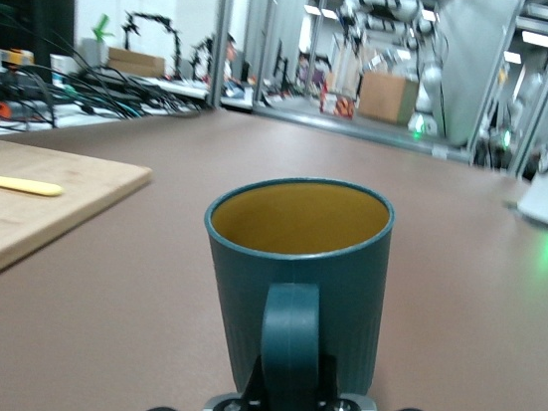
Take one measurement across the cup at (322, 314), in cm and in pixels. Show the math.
Real span ≈ 6.6 cm
Opposite edges: (226, 332), (381, 304)
Span in pixels = √((381 - 226)² + (332 - 304)²) = 158 px
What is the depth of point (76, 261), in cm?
31.0
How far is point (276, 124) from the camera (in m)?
1.412
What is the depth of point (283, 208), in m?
0.194
